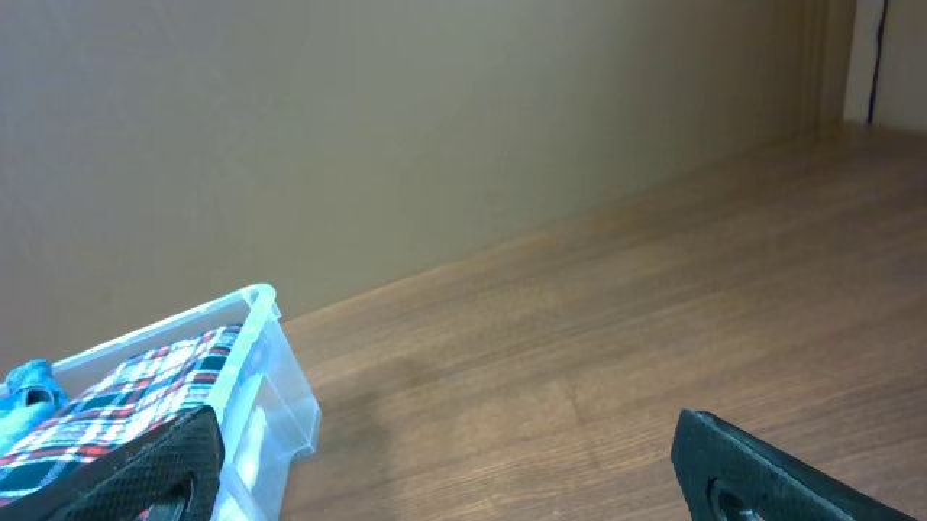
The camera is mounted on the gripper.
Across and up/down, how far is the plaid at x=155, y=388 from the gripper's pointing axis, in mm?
222 millimeters left / 156 millimeters down

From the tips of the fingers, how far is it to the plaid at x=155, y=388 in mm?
335 millimeters

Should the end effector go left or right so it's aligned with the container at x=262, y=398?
left

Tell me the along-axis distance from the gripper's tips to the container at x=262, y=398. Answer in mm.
202 millimeters

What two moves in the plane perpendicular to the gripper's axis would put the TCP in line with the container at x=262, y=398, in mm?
148 millimeters left / 169 millimeters down

